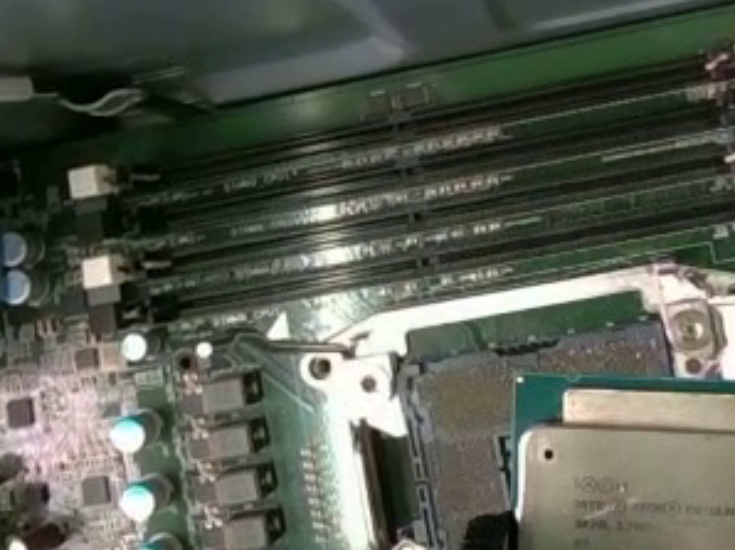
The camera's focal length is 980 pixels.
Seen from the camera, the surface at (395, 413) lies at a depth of 9 inches.
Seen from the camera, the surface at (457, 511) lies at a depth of 8 inches.
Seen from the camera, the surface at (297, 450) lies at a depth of 9 inches.
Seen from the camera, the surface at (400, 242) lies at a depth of 9 inches.
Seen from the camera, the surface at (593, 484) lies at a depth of 6 inches.
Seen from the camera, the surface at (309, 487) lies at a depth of 9 inches.
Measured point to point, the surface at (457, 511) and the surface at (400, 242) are 2 inches apart.
